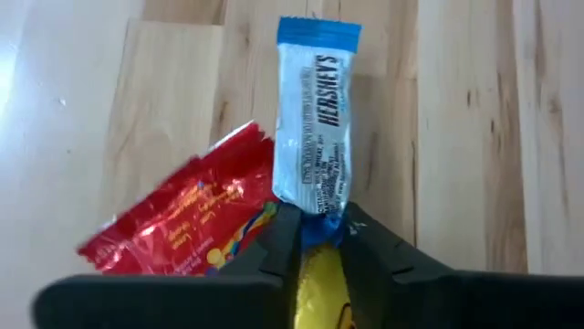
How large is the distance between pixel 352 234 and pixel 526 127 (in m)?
0.101

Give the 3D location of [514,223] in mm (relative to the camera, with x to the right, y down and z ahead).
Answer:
(89, 23, 118)

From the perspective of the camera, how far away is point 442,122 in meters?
0.125

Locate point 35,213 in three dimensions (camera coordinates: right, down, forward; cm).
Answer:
(-10.5, 1.9, 11.9)

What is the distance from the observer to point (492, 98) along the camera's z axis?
0.418 ft

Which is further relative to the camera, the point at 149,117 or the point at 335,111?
the point at 149,117

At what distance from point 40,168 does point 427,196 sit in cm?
16.0

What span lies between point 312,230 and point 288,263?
0.037m

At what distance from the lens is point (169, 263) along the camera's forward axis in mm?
109

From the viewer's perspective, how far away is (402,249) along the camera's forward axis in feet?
0.231

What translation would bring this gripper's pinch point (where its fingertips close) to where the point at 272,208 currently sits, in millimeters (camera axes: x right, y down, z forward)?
(-18, -4, 0)

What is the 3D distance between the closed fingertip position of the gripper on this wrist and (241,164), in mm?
36

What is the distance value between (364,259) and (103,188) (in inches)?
4.24

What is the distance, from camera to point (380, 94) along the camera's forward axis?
0.418ft

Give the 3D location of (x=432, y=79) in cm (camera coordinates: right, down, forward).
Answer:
(6.1, -3.8, 12.9)

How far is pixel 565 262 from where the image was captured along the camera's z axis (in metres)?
0.116

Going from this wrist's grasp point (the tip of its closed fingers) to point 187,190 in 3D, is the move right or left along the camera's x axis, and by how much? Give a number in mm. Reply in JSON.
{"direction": "left", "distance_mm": 51}

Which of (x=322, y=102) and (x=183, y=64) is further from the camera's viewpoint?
(x=183, y=64)

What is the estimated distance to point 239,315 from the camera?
0.035 m

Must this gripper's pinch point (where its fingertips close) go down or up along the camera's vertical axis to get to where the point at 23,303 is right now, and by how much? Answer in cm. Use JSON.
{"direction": "down", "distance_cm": 3.4}

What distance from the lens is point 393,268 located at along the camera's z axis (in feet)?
0.203

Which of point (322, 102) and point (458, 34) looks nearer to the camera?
point (322, 102)

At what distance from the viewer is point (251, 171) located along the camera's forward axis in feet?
0.370

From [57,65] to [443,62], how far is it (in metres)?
0.171

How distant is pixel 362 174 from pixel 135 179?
9.3cm
